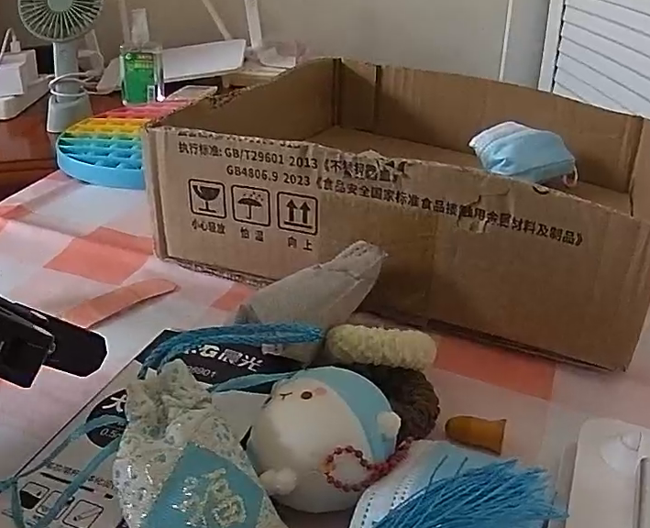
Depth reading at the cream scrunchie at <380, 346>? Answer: The cream scrunchie at <380, 346> sits about 26.0 centimetres away.
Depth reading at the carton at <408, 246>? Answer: The carton at <408, 246> sits about 30.9 centimetres away.
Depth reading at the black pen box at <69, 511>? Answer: The black pen box at <69, 511> sits about 18.7 centimetres away.
